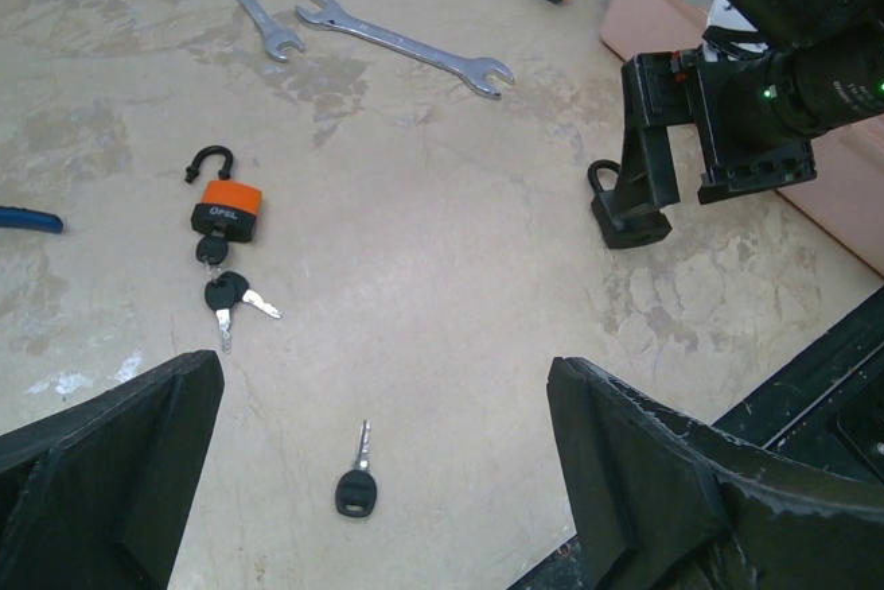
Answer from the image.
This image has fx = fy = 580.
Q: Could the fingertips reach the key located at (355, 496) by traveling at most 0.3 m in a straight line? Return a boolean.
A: true
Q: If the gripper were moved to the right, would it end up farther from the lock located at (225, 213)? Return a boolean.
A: true
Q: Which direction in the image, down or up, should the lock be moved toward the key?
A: down
